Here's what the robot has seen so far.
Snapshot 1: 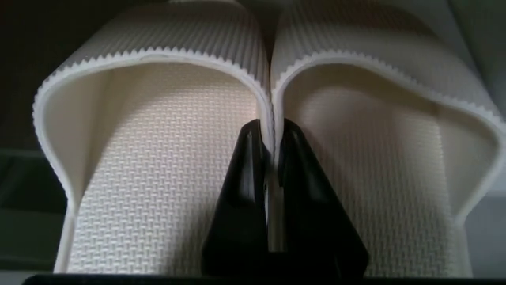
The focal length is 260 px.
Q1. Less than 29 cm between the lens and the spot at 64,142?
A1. yes

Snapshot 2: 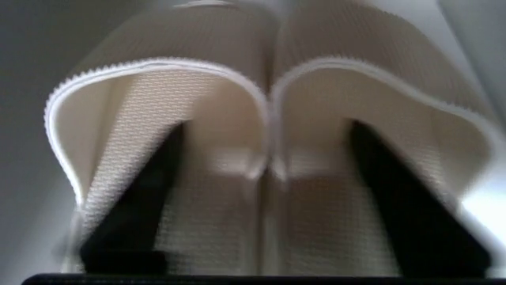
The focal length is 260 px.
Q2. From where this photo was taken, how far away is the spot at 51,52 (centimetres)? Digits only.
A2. 23.1

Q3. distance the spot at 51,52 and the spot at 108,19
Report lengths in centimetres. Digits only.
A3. 6.1

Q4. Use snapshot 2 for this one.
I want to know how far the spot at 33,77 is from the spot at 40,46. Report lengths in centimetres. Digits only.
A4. 3.1

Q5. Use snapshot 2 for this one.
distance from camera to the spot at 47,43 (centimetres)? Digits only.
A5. 23.1

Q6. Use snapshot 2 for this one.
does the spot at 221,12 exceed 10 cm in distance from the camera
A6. yes

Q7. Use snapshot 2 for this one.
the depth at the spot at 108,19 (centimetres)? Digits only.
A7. 22.5

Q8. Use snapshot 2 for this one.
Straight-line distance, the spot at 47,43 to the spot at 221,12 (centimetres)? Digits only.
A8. 16.3

